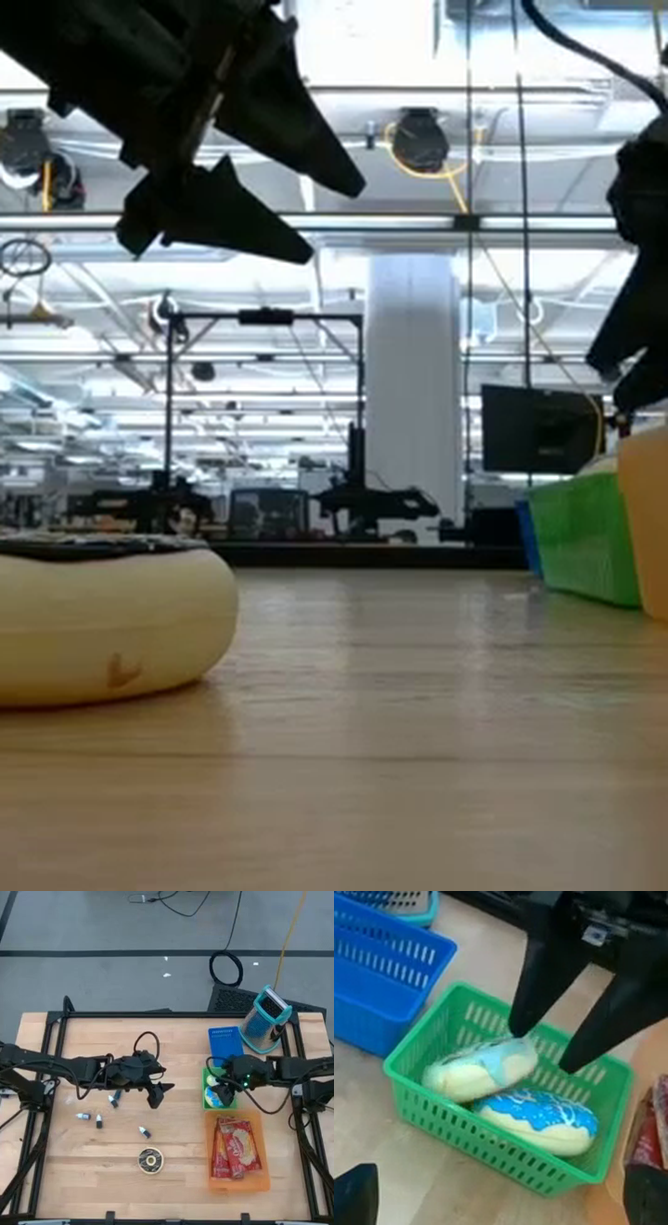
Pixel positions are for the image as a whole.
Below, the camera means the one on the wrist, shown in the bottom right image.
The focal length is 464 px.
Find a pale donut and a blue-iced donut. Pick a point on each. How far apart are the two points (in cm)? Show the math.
Pale donut: at (480, 1070), depth ≈ 29.4 cm
Blue-iced donut: at (536, 1119), depth ≈ 28.5 cm
Offset across the image ≈ 4.6 cm
Depth offset = 29.4 − 28.5 = 0.9 cm
Straight-line distance = √(offset across the image² + depth offset²) = √(4.6² + 0.9²) = 4.7 cm
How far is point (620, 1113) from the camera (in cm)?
30.1
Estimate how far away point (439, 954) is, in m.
0.391
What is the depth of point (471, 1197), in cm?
31.2
